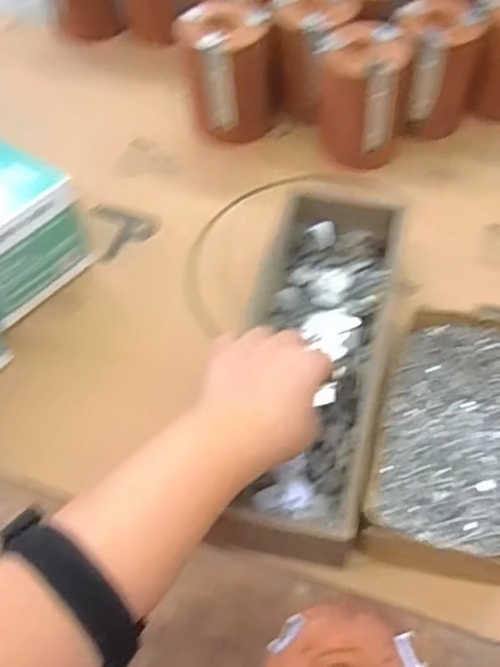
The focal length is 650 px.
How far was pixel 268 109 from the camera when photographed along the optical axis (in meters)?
0.654

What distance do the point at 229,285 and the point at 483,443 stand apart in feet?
0.787

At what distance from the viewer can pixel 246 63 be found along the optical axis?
596 millimetres

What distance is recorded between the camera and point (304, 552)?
0.382 metres

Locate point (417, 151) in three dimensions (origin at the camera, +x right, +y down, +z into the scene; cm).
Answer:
(16.7, -17.8, 63.9)

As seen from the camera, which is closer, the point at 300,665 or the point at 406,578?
the point at 300,665

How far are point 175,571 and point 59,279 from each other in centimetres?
30.8

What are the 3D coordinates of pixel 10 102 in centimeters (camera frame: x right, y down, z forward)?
(-27.1, -26.3, 80.4)

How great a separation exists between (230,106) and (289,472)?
35.7 centimetres

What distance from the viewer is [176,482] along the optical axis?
0.307m

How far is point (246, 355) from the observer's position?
15.17 inches

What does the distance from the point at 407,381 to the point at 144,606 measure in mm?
251

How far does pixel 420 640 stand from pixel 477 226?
36.2cm

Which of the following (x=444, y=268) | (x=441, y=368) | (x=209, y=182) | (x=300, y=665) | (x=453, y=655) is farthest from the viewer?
(x=209, y=182)

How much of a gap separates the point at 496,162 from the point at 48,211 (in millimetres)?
413

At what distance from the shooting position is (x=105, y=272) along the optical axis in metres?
0.568

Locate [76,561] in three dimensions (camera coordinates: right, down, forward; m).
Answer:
(-0.076, 0.102, 0.288)

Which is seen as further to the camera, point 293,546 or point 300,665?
point 293,546

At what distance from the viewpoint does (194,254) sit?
1.878ft

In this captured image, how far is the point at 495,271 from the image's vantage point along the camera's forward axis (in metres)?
0.551

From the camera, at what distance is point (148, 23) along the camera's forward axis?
761mm

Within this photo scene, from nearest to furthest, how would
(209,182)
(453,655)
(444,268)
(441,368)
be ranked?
(453,655)
(441,368)
(444,268)
(209,182)

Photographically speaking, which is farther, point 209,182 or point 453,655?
point 209,182
